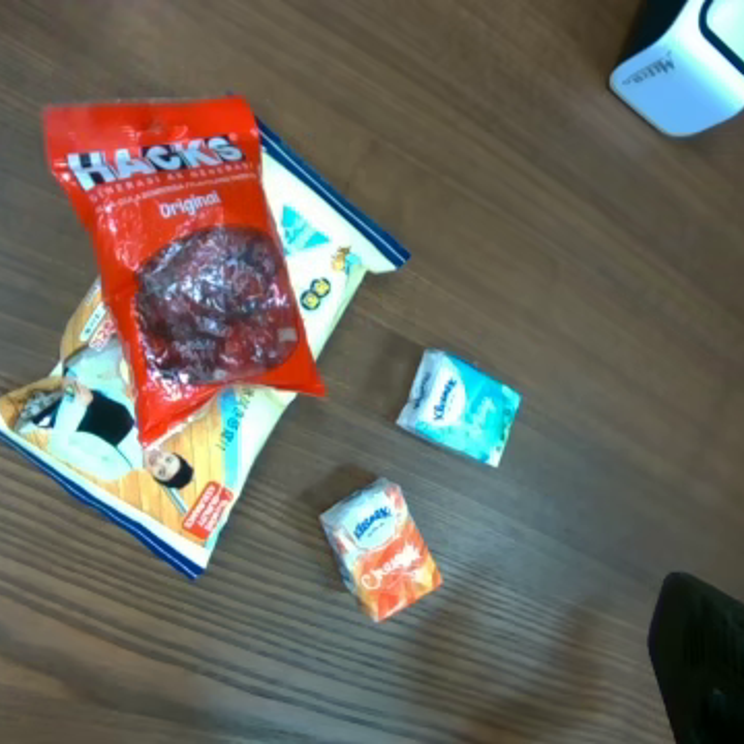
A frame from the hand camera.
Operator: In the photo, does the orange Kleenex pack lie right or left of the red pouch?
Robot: Right.
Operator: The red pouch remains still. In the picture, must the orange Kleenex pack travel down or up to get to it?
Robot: Up.
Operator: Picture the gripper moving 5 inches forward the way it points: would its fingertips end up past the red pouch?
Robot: No.
